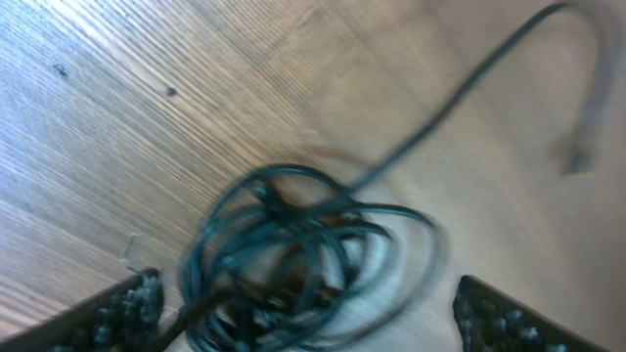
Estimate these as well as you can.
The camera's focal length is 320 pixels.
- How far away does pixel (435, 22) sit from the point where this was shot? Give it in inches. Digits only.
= 8.1
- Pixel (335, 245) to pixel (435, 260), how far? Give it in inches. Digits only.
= 3.9
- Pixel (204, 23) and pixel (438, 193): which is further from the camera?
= pixel (438, 193)
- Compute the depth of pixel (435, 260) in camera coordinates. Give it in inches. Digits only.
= 10.4
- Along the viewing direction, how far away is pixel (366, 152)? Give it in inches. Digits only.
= 8.5
